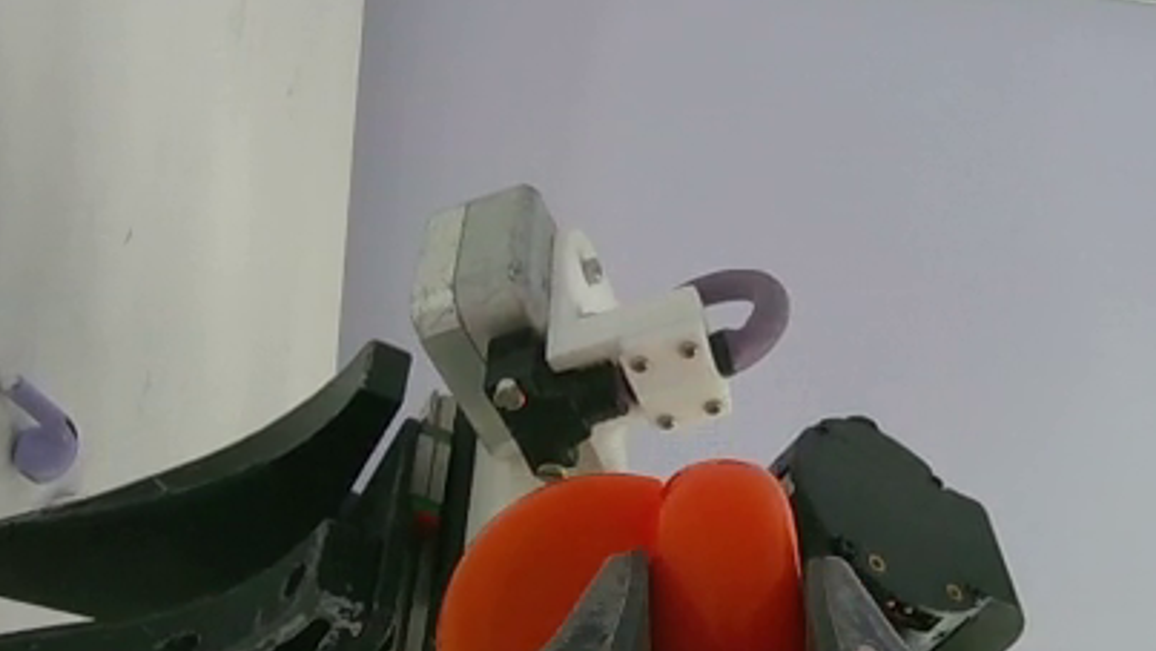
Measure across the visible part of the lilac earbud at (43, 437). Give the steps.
Physical size ≈ 2.5 cm
Endpoints: (38, 391), (49, 479)
Apparent size = √((49 − 38)² + (479 − 391)²) = 89 px
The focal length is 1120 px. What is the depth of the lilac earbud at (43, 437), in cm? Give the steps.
Depth = focal length × physical size ÷ apparent size = 1120 × 2.5 ÷ 89 = 31.5 cm
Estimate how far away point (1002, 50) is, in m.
0.89
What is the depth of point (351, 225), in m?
0.81
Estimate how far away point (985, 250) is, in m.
0.90
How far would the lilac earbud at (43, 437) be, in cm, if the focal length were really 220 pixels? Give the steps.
Depth = focal length × physical size ÷ apparent size = 220 × 2.5 ÷ 89 = 6.2 cm
